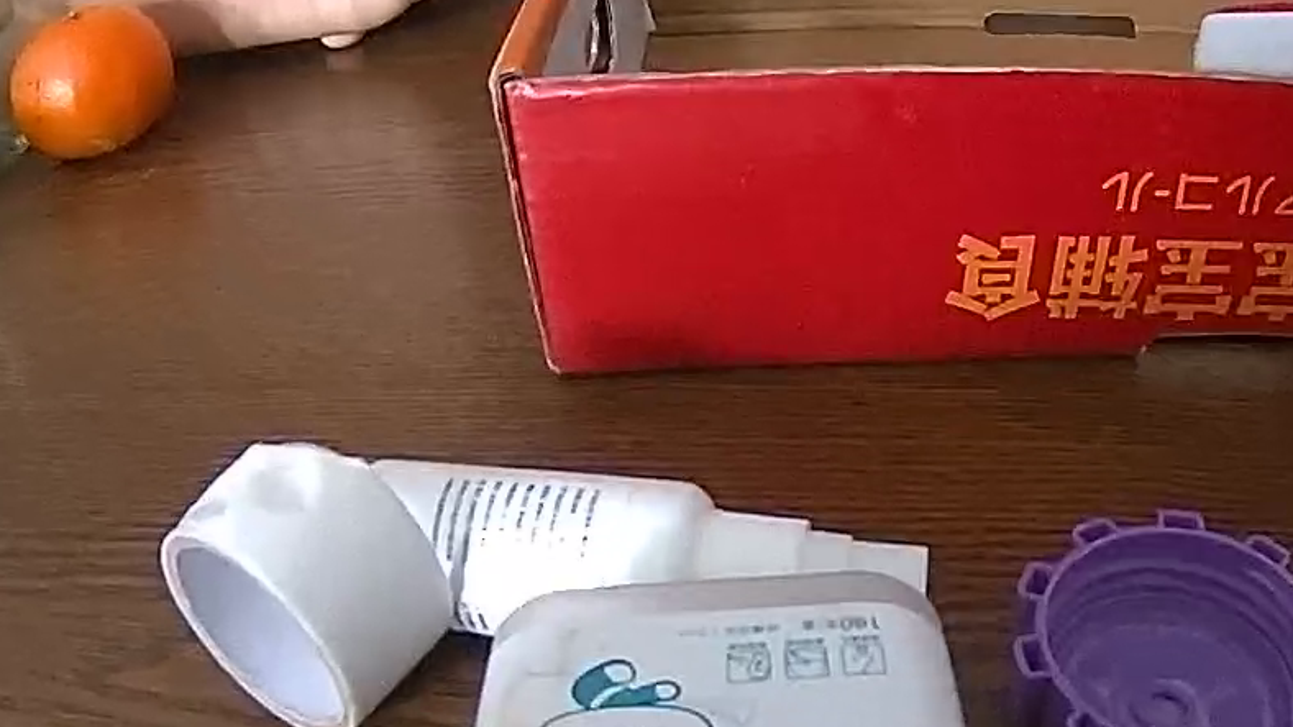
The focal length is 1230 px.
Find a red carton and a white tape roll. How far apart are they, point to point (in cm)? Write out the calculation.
Red carton: at (803, 107), depth ≈ 22.0 cm
White tape roll: at (302, 573), depth ≈ 17.3 cm
Offset across the image ≈ 11.5 cm
Depth offset = 22.0 - 17.3 = 4.7 cm
Straight-line distance = √(offset across the image² + depth offset²) = √(11.5² + 4.7²) = 12.4 cm
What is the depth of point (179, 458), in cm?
25.9
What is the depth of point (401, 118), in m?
0.391
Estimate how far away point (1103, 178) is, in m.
0.228
